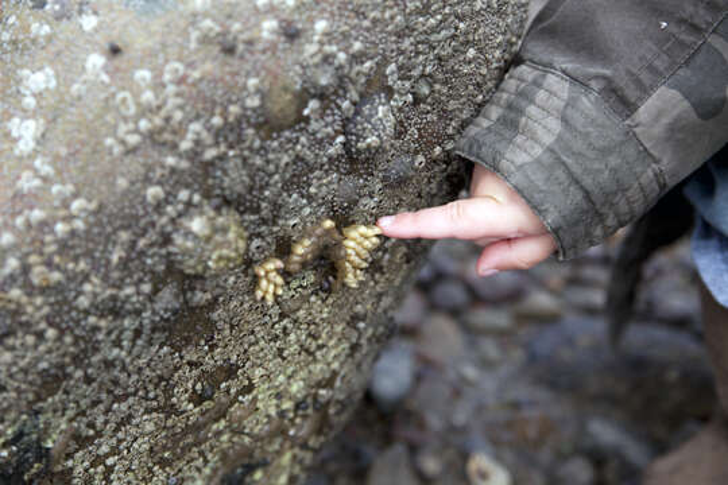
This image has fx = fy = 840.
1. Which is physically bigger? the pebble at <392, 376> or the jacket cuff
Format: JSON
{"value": "jacket cuff"}
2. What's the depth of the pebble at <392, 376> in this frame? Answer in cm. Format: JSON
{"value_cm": 78.3}
